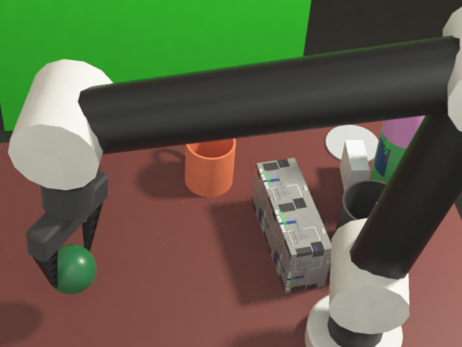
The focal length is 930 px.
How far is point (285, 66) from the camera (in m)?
0.950
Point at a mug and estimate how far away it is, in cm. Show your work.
Pixel: (210, 170)
Edge pixels: (185, 167), (233, 167)
Apparent size = 233 - 185 = 48 px
True size ≈ 7.5 cm
Depth = focal length · true size / apparent size = 930 · 7.5 / 48 = 145.3 cm
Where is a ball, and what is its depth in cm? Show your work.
Pixel: (74, 269)
Edge pixels: (70, 294), (80, 246)
Apparent size = √((80 - 70)² + (294 - 246)²) = 49 px
True size ≈ 6.4 cm
Depth = focal length · true size / apparent size = 930 · 6.4 / 49 = 121.5 cm
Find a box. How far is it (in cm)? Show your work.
Pixel: (291, 225)
Edge pixels: (269, 161), (314, 287)
Apparent size = √((314 - 269)² + (287 - 161)²) = 134 px
True size ≈ 20.1 cm
Depth = focal length · true size / apparent size = 930 · 20.1 / 134 = 139.5 cm
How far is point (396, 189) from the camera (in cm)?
103.6
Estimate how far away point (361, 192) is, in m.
1.370
